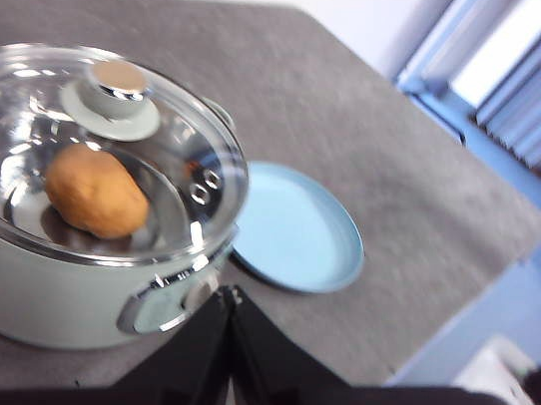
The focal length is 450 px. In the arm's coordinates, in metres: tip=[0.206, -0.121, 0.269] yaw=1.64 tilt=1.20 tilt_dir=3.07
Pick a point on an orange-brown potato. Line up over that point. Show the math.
Orange-brown potato: pixel (96, 196)
Where the gripper would land: below the picture
Error right in the picture: about -0.054 m
Error up in the picture: about 0.187 m
Picture right, in the arm's axes = (cos(yaw), sin(yaw)) = (cos(1.64), sin(1.64)) = (-0.069, 0.998)
Picture up, in the arm's axes = (-sin(yaw), cos(yaw)) = (-0.998, -0.069)
Move = error right * picture right + error up * picture up = -0.054 * (-0.069, 0.998) + 0.187 * (-0.998, -0.069) = (-0.183, -0.067) m
New position = tip + move = (0.206, -0.121) + (-0.183, -0.067) = (0.023, -0.188) m
Distance to move = sqrt((-0.183)^2 + (-0.067)^2) = 0.195 m
Lined up before the move (within 0.02 m)? 0.195 >= 0.02, so no
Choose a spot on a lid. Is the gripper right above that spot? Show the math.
Lid: pixel (12, 106)
Where the gripper would land: below the picture
Error right in the picture: about -0.139 m
Error up in the picture: about 0.256 m
Picture right, in the arm's axes = (cos(yaw), sin(yaw)) = (cos(1.64), sin(1.64)) = (-0.069, 0.998)
Picture up, in the arm's axes = (-sin(yaw), cos(yaw)) = (-0.998, -0.069)
Move = error right * picture right + error up * picture up = -0.139 * (-0.069, 0.998) + 0.256 * (-0.998, -0.069) = (-0.246, -0.156) m
New position = tip + move = (0.206, -0.121) + (-0.246, -0.156) = (-0.040, -0.277) m
Distance to move = sqrt((-0.246)^2 + (-0.156)^2) = 0.291 m
Lined up (within 0.02 m)? 0.291 >= 0.02, so no
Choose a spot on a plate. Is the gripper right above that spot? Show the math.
Plate: pixel (297, 238)
Where the gripper would land: below the picture
Error right in the picture: about 0.182 m
Error up in the picture: about 0.304 m
Picture right, in the arm's axes = (cos(yaw), sin(yaw)) = (cos(1.64), sin(1.64)) = (-0.069, 0.998)
Picture up, in the arm's axes = (-sin(yaw), cos(yaw)) = (-0.998, -0.069)
Move = error right * picture right + error up * picture up = 0.182 * (-0.069, 0.998) + 0.304 * (-0.998, -0.069) = (-0.316, 0.161) m
New position = tip + move = (0.206, -0.121) + (-0.316, 0.161) = (-0.110, 0.040) m
Distance to move = sqrt((-0.316)^2 + 0.161^2) = 0.355 m
Lined up (within 0.02 m)? 0.355 >= 0.02, so no
